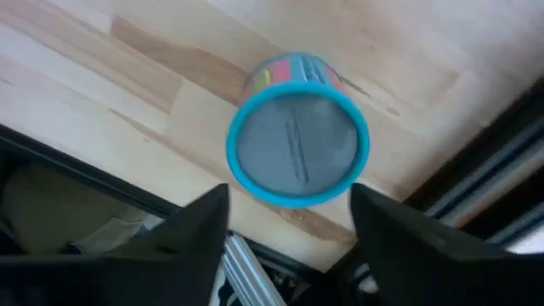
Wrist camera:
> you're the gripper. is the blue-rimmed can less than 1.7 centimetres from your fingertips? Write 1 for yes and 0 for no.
0
